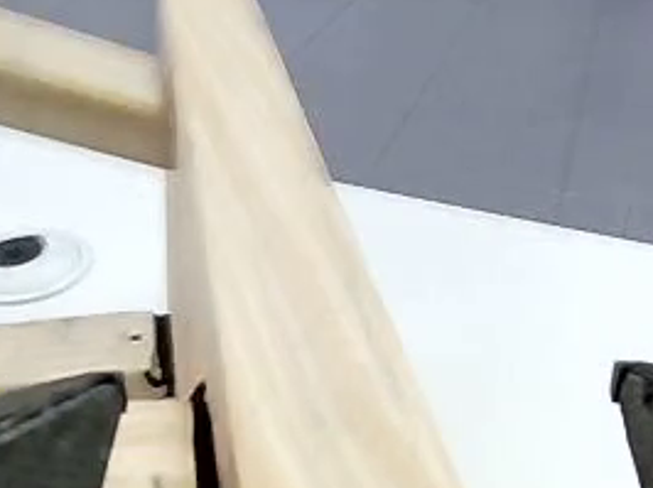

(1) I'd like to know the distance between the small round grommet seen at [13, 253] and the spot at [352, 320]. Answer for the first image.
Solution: Approximately 29.1 cm
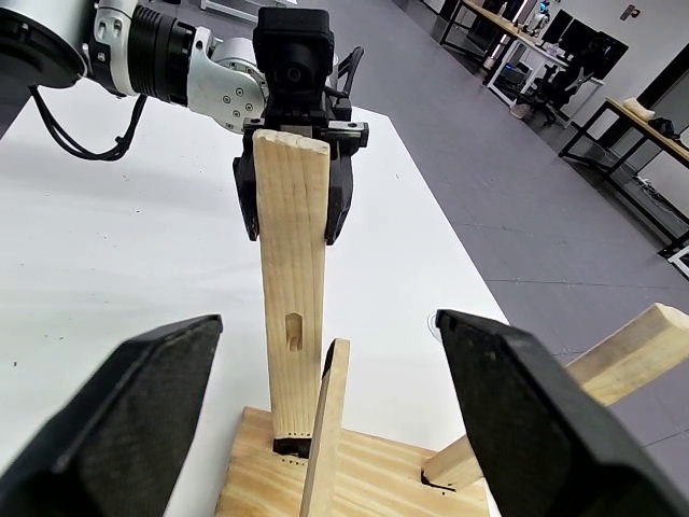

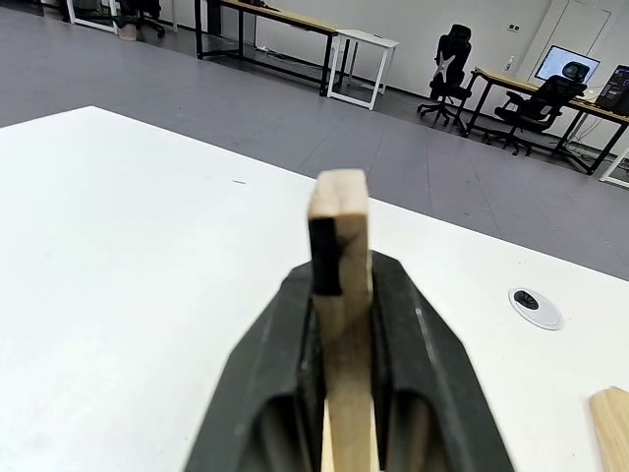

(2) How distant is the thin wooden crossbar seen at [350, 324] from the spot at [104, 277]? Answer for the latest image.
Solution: Approximately 27.6 cm
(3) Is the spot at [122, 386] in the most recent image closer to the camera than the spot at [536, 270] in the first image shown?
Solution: Yes
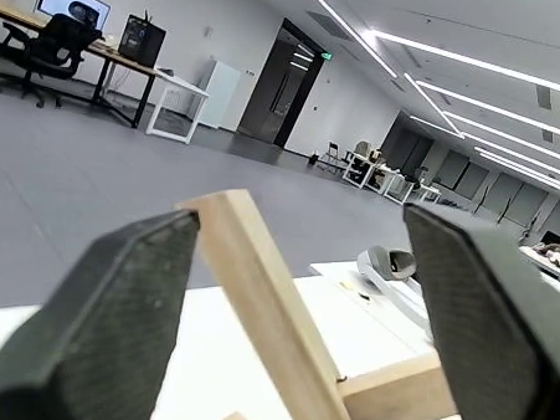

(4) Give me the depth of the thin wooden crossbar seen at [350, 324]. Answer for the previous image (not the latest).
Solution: Approximately 6.7 cm
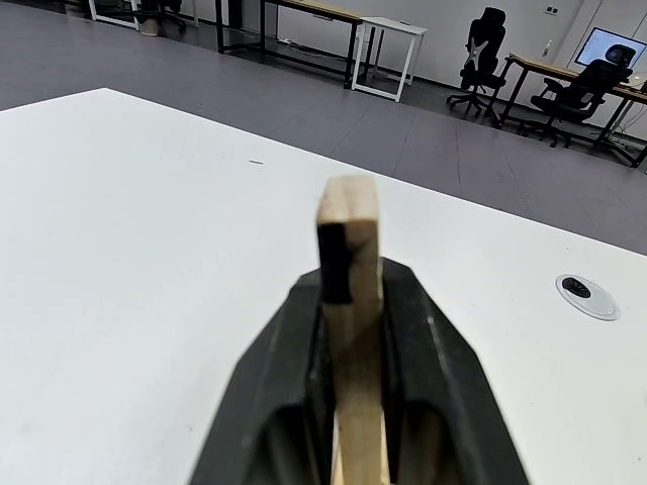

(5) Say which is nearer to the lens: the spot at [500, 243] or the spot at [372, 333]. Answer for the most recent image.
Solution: The spot at [372, 333]
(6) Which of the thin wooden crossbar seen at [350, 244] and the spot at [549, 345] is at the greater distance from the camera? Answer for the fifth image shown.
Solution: The spot at [549, 345]
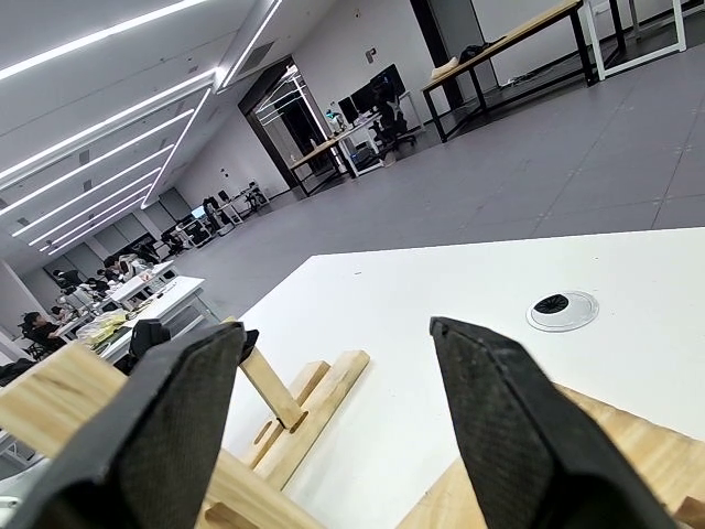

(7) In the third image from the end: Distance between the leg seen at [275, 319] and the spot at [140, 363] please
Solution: Approximately 9.0 cm
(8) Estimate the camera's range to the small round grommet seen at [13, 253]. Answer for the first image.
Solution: Approximately 36.1 cm
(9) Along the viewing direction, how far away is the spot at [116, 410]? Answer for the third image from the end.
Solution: Approximately 6.2 cm
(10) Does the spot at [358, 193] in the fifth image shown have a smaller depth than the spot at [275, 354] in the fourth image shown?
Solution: Yes
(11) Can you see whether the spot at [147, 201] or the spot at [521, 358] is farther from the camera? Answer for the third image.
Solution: The spot at [147, 201]
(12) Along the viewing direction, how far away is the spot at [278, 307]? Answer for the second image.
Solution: Approximately 17.9 cm
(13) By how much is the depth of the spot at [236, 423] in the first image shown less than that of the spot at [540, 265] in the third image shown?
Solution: 34.7 cm
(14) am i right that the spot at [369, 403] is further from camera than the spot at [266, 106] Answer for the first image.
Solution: No
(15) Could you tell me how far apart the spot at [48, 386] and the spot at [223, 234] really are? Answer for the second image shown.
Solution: Approximately 23.4 cm
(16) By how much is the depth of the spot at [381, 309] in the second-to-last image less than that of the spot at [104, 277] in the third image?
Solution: 19.1 cm
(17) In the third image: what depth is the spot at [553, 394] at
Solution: Approximately 27.1 cm
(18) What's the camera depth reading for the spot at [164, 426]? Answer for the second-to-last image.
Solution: Approximately 16.3 cm
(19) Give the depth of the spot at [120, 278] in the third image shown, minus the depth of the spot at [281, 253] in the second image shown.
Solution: 9.4 cm
